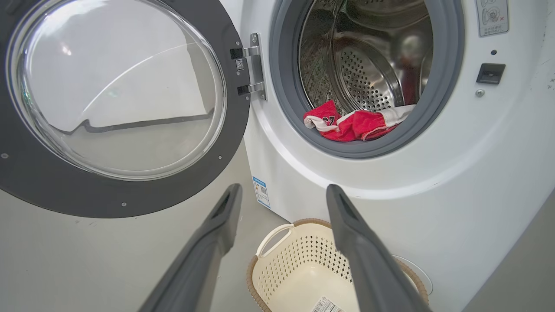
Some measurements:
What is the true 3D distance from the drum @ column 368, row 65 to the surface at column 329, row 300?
626 millimeters

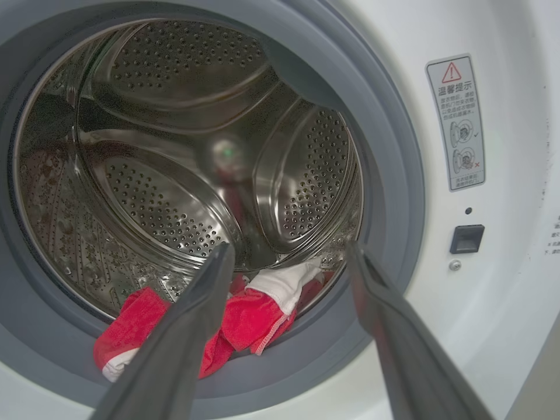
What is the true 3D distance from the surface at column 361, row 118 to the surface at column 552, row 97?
104 millimeters

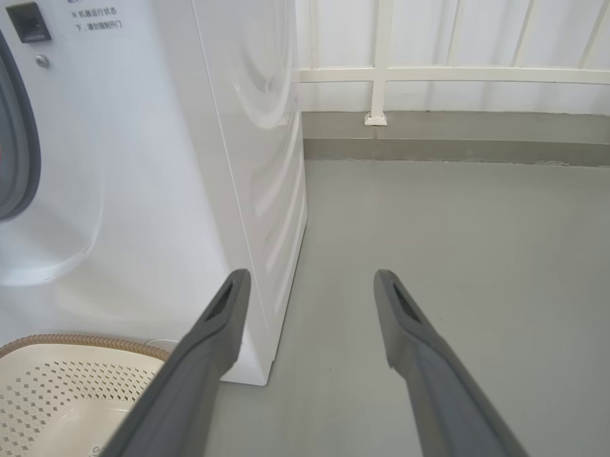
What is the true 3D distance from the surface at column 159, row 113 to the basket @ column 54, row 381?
430 millimeters

